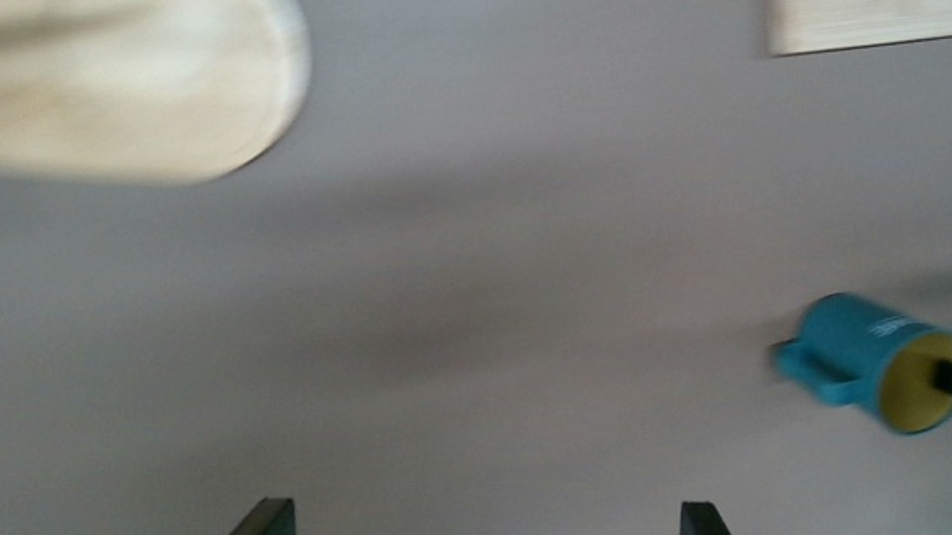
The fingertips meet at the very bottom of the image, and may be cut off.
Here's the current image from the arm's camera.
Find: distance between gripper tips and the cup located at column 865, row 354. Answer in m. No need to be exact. Approximately 0.37 m
